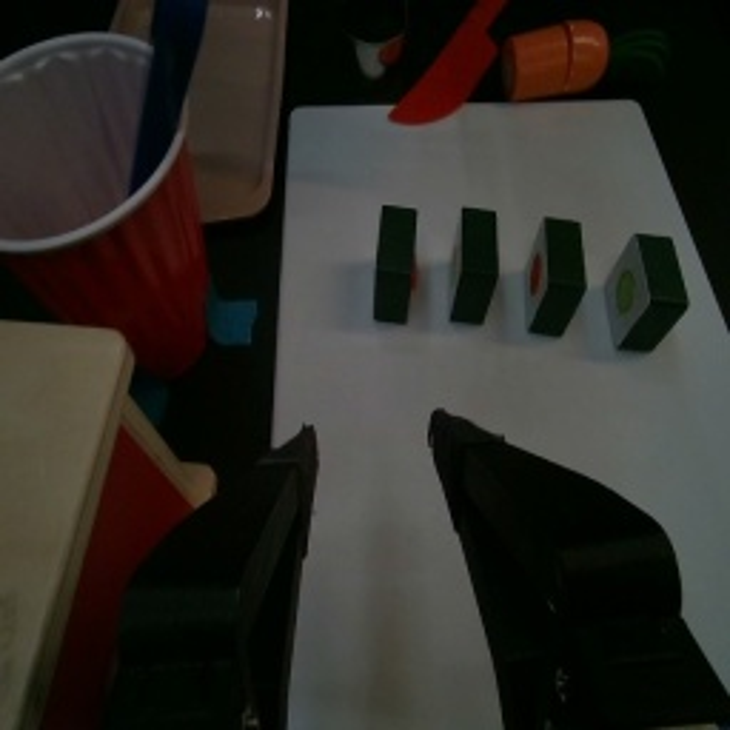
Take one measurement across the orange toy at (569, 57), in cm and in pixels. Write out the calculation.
Actual size ≈ 8.0 cm
Opposite edges: (504, 66), (609, 53)
Apparent size = √((609 − 504)² + (66 − 53)²) = 106 px
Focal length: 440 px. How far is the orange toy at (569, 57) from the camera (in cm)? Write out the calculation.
Distance from the camera = focal length × actual size / apparent size = 440 × 8.0 / 106 = 33.2 cm
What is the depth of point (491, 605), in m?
0.107
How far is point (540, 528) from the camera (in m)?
0.078
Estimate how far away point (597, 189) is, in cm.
31.0
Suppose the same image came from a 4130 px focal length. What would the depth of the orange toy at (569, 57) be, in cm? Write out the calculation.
Distance from the camera = focal length × actual size / apparent size = 4130 × 8.0 / 106 = 311.7 cm
